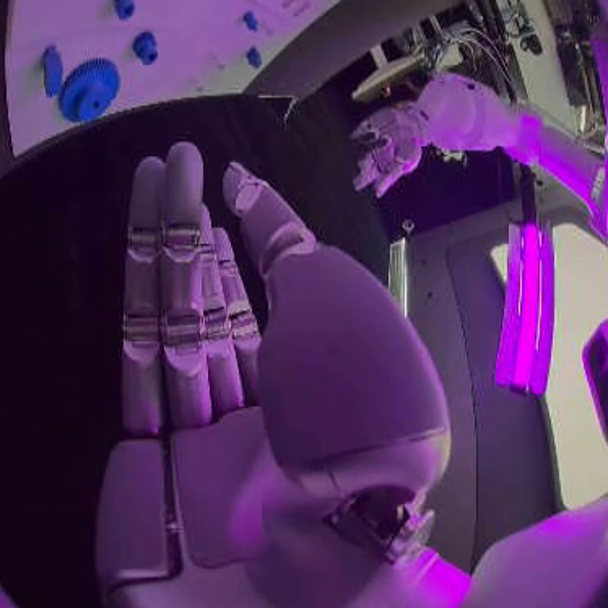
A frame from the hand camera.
what's the real distance the spot at <348, 56> to the spot at <262, 124>
~57.5 centimetres

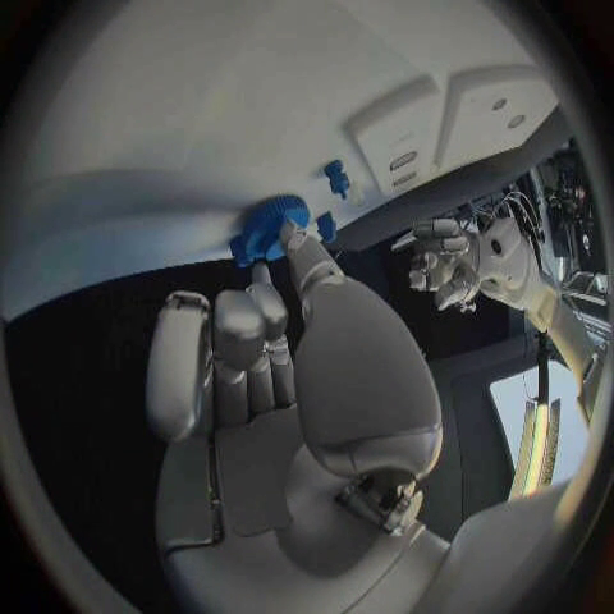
what's the real distance the gear at <270, 228> to the spot at <288, 186>
~2.9 centimetres

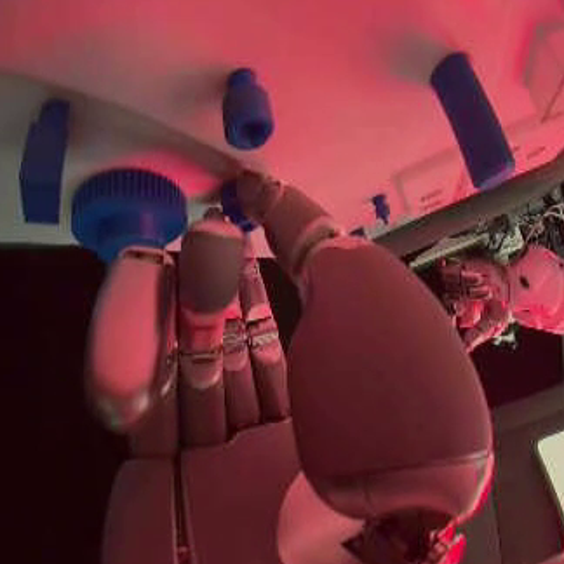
what's the real distance the spot at <187, 117> to the spot at <422, 77>
~8.2 centimetres

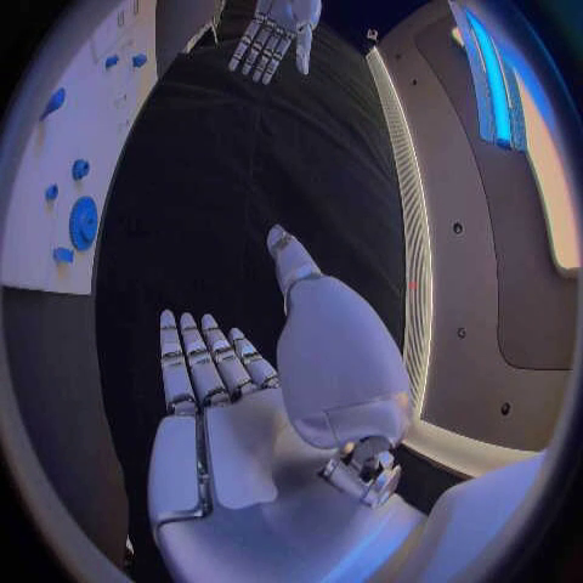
what's the real distance the spot at <330, 137> to the spot at <349, 169>
~19.5 centimetres

